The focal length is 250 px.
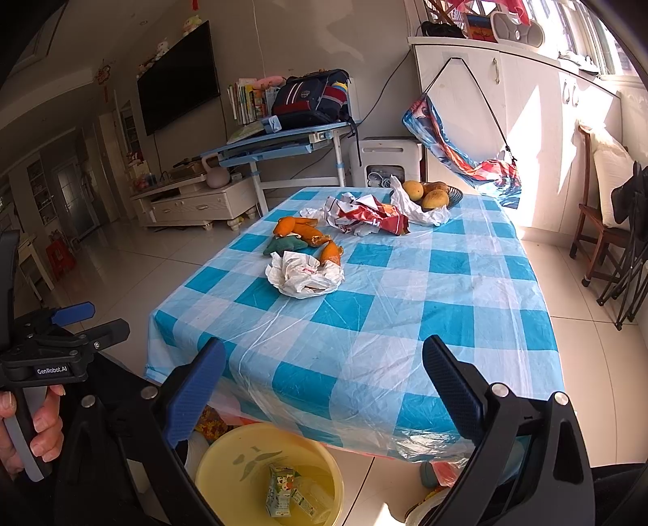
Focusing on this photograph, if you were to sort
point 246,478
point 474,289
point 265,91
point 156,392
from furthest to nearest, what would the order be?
point 265,91 > point 246,478 > point 474,289 > point 156,392

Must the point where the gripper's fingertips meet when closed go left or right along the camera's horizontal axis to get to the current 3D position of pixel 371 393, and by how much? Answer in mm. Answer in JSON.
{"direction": "right", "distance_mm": 36}

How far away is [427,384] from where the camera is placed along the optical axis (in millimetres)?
168

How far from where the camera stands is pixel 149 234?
204.7cm

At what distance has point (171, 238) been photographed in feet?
5.905

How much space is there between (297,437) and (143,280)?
60.26 inches

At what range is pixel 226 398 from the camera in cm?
30.8

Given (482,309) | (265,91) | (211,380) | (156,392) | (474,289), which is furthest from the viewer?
(265,91)

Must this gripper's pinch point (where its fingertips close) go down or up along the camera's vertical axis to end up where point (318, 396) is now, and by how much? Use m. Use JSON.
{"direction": "down", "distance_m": 0.064}

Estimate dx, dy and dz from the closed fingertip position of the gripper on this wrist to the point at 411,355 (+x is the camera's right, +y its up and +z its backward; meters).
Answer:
(0.074, -0.035, -0.066)

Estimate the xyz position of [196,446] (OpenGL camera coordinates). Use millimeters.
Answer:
(-272, -374, -381)

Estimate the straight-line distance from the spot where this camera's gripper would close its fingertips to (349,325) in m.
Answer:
0.114

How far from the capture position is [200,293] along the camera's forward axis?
0.321 metres

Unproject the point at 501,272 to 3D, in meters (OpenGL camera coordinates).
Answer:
(0.222, -0.002, -0.256)

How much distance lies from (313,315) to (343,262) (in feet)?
0.337

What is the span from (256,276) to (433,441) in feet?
0.957

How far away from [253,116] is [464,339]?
159.3 centimetres

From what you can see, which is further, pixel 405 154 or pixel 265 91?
pixel 265 91

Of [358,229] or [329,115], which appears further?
[329,115]

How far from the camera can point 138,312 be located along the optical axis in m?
1.047

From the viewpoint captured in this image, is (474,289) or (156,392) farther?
(474,289)

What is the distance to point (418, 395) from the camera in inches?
6.38

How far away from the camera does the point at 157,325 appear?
294mm

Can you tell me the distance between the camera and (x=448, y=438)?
0.143 metres

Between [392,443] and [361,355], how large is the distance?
0.088 metres

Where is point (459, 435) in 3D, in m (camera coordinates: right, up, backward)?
(0.101, -0.123, -0.136)

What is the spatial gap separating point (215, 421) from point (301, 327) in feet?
1.524
